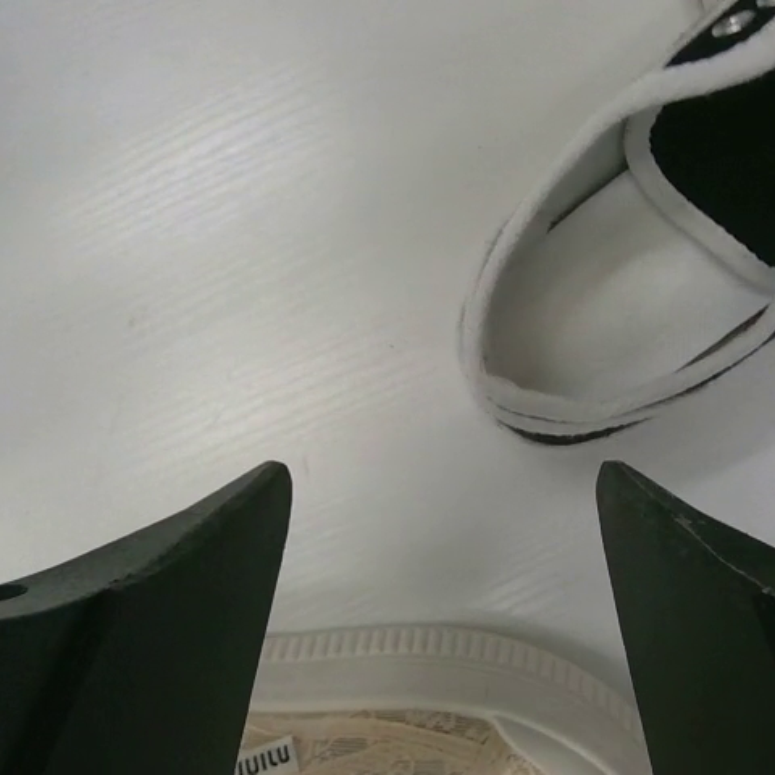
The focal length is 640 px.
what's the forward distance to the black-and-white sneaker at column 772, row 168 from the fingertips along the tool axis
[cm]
8.3
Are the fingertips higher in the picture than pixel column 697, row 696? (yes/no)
yes
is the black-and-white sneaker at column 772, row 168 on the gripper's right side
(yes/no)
yes
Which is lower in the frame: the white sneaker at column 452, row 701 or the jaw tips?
the white sneaker at column 452, row 701
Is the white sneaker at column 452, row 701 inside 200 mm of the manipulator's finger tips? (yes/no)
yes
